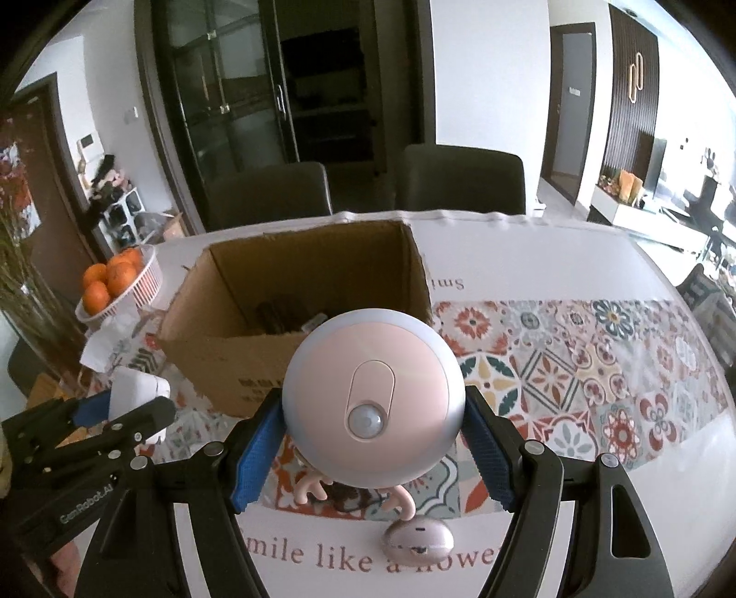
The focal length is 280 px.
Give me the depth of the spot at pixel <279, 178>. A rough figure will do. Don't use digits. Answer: six hundred thirty-two millimetres
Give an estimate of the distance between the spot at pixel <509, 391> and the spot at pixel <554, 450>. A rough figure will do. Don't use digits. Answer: ninety-two millimetres
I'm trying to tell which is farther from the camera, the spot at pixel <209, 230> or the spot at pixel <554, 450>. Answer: the spot at pixel <209, 230>
